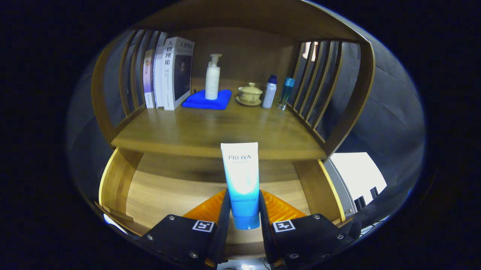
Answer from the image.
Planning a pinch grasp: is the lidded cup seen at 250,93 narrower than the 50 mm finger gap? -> no
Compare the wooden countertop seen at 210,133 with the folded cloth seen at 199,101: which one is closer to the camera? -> The wooden countertop sits closer.
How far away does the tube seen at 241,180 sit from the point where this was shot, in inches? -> 4.5 in from the camera.
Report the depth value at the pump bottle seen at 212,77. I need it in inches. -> It's 12.6 in away.
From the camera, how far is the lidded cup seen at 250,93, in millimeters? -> I'd estimate 360 mm.
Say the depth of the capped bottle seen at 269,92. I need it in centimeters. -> Its depth is about 36.2 cm.
